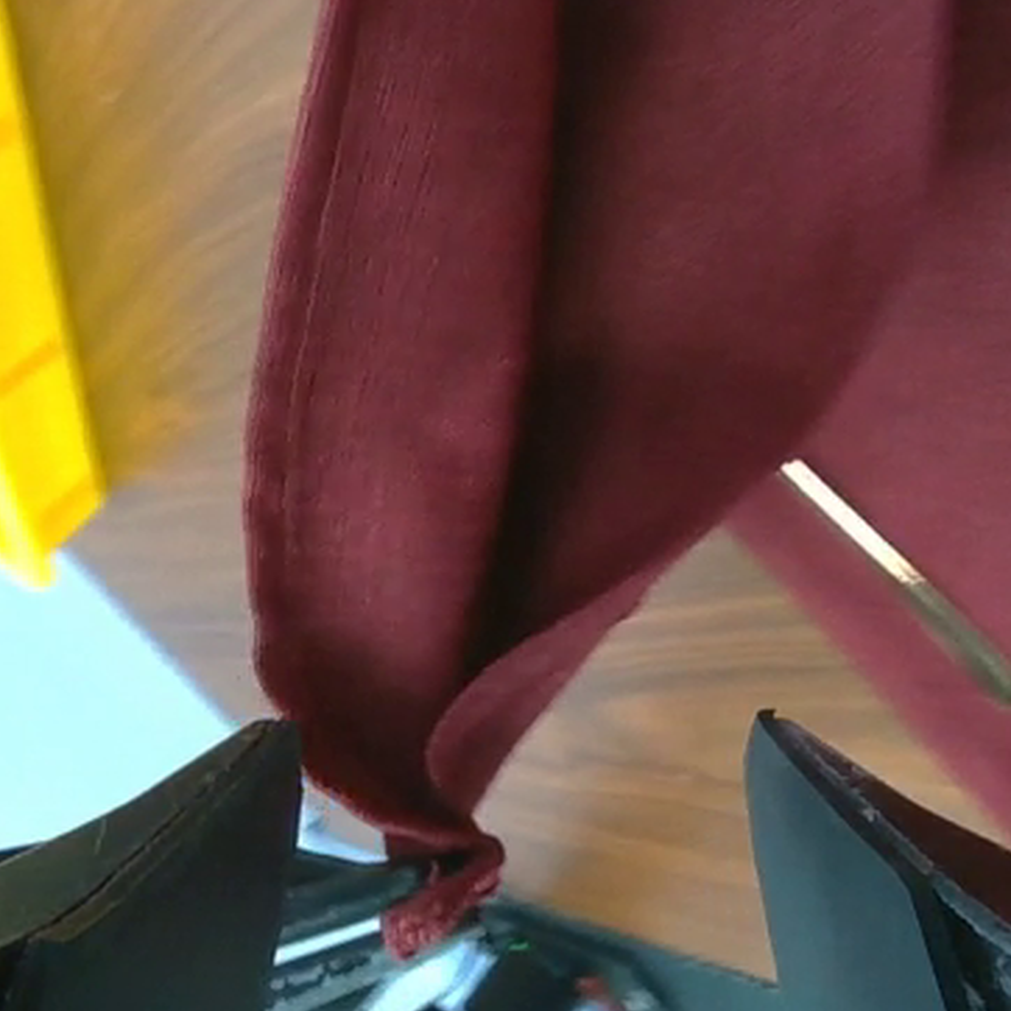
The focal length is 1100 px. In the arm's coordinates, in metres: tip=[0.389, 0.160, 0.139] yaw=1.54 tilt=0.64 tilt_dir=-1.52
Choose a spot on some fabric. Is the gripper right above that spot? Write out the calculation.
Fabric: at (990, 216)
Spot straight below the gripper: (913, 280)
Offset right in the image ≈ 0.009 m
Offset up in the image ≈ 0.018 m
Image right, in the arm's axes = (cos(yaw), sin(yaw)) = (cos(1.54), sin(1.54)) = (0.031, 1.000)
Image up, in the arm's axes = (-sin(yaw), cos(yaw)) = (-1.000, 0.031)
Move = offset right · image right + offset up · image up = 0.009 · (0.031, 1.000) + 0.018 · (-1.000, 0.031) = (-0.018, 0.010) m
New position = tip + move = (0.389, 0.160) + (-0.018, 0.010) = (0.371, 0.170) m
Length of the move = √((-0.018)² + 0.010²) = 0.021 m
Lined up (within 0.02 m)? 0.021 ≥ 0.02, so no
